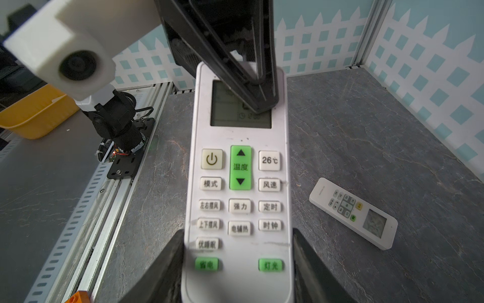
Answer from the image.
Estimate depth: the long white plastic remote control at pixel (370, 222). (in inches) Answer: 11.2 inches
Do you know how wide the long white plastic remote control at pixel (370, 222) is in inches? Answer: 2.2 inches
